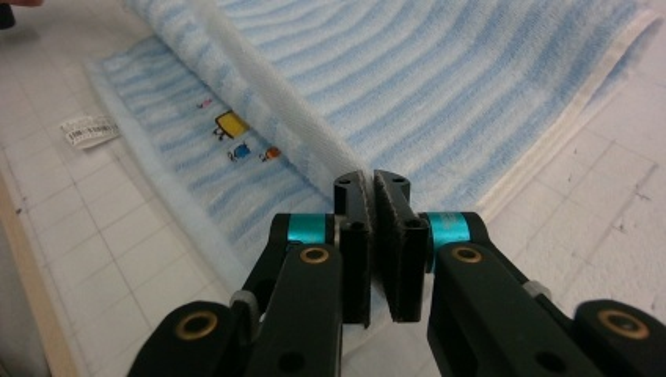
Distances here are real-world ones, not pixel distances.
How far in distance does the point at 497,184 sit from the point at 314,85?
11.8cm

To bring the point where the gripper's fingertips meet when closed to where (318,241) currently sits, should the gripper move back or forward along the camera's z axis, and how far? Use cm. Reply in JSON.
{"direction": "back", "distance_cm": 3.1}

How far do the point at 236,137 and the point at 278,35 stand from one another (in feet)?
0.334

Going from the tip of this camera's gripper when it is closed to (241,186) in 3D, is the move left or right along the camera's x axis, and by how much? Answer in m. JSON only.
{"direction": "left", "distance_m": 0.053}

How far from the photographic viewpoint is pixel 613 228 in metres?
0.141

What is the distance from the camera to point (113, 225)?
15.9 centimetres

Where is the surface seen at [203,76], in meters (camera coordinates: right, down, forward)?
(-0.076, -0.066, 0.201)

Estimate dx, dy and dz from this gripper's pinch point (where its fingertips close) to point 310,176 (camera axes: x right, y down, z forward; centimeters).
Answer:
(-1.9, -1.2, 4.3)

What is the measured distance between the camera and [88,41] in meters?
0.261

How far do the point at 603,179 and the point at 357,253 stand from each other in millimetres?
144

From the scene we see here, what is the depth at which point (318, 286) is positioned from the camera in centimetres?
5.9

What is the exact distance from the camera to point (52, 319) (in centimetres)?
13.4

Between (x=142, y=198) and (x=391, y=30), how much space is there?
19.4 centimetres

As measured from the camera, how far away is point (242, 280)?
13.9 centimetres

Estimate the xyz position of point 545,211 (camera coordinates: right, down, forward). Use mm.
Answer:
(93, 10, 148)

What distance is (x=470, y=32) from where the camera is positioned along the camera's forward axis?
22.3cm

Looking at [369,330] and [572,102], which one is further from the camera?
[572,102]

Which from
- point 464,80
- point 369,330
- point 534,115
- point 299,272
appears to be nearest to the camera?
point 299,272

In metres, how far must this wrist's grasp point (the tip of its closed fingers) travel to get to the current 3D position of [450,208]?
0.059

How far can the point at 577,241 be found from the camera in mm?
139

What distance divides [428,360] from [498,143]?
0.112m

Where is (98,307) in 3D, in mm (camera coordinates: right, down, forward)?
(-94, 48, 136)

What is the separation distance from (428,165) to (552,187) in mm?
56

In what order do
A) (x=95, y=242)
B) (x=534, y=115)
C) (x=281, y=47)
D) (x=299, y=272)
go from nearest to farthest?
(x=299, y=272) < (x=95, y=242) < (x=534, y=115) < (x=281, y=47)

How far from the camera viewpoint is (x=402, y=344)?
0.120m
